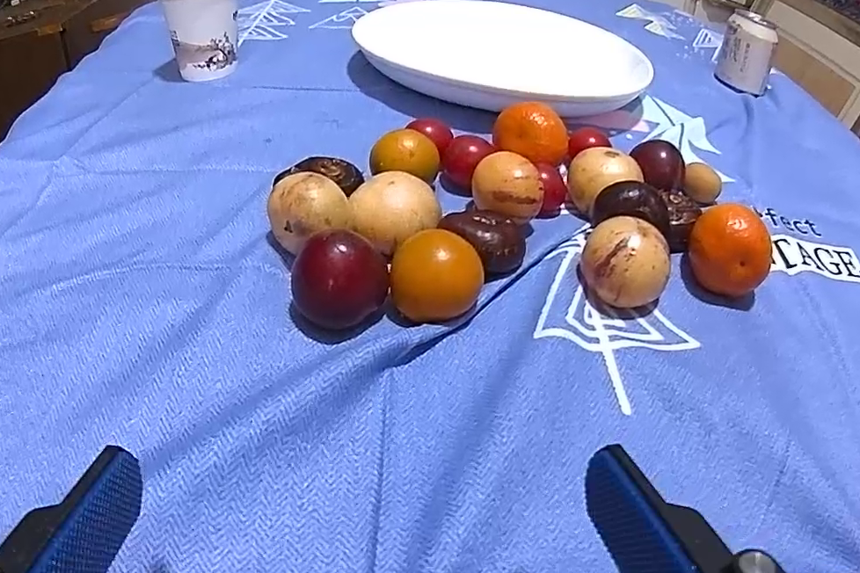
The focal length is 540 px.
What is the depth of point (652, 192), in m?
0.24
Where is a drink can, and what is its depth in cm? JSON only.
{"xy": [748, 49], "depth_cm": 42.5}
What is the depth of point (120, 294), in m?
0.24
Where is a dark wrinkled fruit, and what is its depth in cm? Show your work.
Location: (499, 240)
Edges: (464, 211), (520, 265)
Size in pixels = √((520 - 464)² + (265 - 211)²) = 78 px
True size ≈ 3.6 cm
Distance from the camera = focal length × true size / size in pixels = 540 × 3.6 / 78 = 24.9 cm
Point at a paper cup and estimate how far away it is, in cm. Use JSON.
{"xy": [201, 5], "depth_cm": 37.4}
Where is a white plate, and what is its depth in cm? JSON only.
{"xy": [475, 53], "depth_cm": 45.0}
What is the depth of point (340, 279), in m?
0.21
